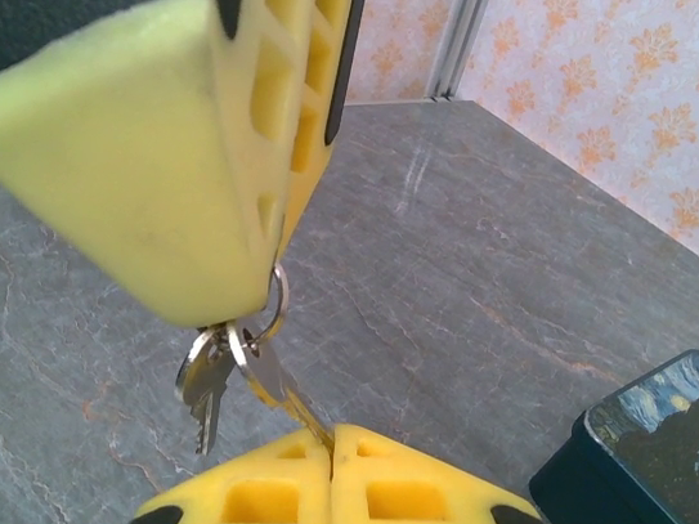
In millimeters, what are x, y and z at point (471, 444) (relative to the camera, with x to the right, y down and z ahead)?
(78, 117, 322)

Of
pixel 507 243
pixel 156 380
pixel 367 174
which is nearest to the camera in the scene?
pixel 156 380

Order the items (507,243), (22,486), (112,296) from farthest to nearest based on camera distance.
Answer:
(507,243) > (112,296) > (22,486)

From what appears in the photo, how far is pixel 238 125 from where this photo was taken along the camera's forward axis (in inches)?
2.11

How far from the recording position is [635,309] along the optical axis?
46.6 centimetres

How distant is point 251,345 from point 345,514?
26 mm

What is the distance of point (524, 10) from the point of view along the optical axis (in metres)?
0.714

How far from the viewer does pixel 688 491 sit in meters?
0.240

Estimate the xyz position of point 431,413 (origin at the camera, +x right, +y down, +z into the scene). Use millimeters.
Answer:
(54, 100, 334)

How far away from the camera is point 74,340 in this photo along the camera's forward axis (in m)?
0.320

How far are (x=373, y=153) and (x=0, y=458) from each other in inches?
18.24

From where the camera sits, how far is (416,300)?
41.5 centimetres

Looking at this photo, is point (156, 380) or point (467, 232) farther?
point (467, 232)

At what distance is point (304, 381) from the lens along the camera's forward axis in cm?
33.2

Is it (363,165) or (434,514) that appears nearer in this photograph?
(434,514)

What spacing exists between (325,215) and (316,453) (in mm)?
410

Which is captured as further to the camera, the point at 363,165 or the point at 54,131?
the point at 363,165

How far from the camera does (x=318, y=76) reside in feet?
0.268

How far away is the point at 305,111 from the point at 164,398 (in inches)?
10.60

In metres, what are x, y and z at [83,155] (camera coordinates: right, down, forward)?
(-0.028, -0.011, 0.052)

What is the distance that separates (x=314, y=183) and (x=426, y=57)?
80.5cm

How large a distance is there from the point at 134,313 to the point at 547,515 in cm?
29.3

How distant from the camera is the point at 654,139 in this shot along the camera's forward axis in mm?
595
